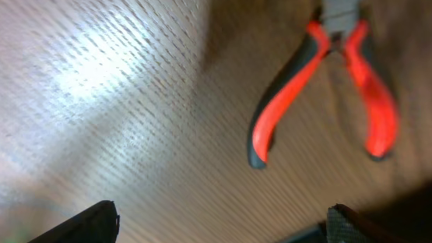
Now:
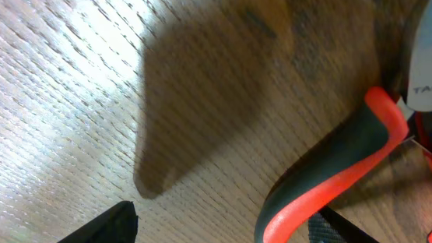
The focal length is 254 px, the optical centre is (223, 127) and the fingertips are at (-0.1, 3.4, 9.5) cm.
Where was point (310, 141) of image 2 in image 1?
[278, 65]
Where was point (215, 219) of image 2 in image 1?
[217, 138]
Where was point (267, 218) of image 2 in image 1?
[253, 127]
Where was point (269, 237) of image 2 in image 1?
[256, 141]
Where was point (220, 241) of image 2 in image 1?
[221, 163]
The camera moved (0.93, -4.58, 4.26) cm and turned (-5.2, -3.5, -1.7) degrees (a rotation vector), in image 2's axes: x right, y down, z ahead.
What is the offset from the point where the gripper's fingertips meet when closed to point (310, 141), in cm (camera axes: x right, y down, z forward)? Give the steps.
In image 1: (278, 65)
Lens distortion: small
Corrected for the turn = (278, 65) rotated by (5.2, 3.5, 1.7) degrees = (298, 41)
Parallax in y = 41 - 141 = -100 px
Pixels from centre = 41 - 127 = -86 px
Depth = (focal length * move down - pixels from centre * move ahead) / parallax = (254 * (-4.58) - (-86) * 4.26) / (-100) = (-1163.32 - (-366.36)) / (-100) = -796.96 / (-100) = 8.0 cm
Right of the camera = (x - centre x) * depth / focal length = (310 - 223) * 8.0 / 254 = 2.7 cm
Down from the camera = (y - centre y) * depth / focal length = (141 - 127) * 8.0 / 254 = 0.4 cm
From the fingertips = (right, down, depth) - fingertips = (2.7, 0.4, 8.0) - (-0.1, 3.4, 9.5) = (2.8, -3.0, -1.5) cm
Is that point where the fingertips would close? no
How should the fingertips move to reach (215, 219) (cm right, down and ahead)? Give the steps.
In image 1: (217, 138)
Lens distortion: small
Corrected for the turn = (217, 138) rotated by (5.2, 3.5, 1.7) degrees = (233, 115)
Parallax in y = 115 - 219 = -104 px
Pixels from centre = 115 - 127 = -12 px
Depth = (focal length * move down - pixels from centre * move ahead) / parallax = (254 * (-4.58) - (-12) * 4.26) / (-104) = (-1163.32 - (-51.12)) / (-104) = -1112.2 / (-104) = 10.7 cm
Right of the camera = (x - centre x) * depth / focal length = (215 - 223) * 10.7 / 254 = -0.3 cm
Down from the camera = (y - centre y) * depth / focal length = (219 - 127) * 10.7 / 254 = 3.9 cm
From the fingertips = (right, down, depth) - fingertips = (-0.3, 3.9, 10.7) - (-0.1, 3.4, 9.5) = (-0.2, 0.5, 1.2) cm
Is that point where the fingertips would close? maybe
